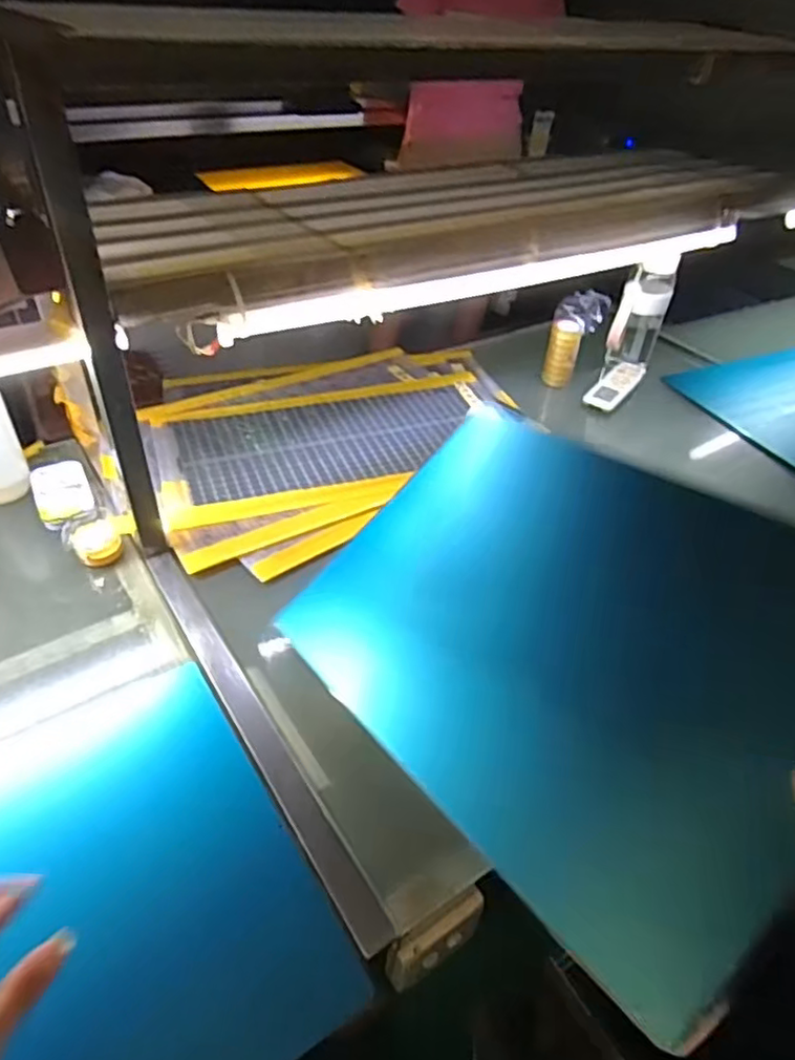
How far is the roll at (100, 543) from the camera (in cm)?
80.6
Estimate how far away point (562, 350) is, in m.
1.175
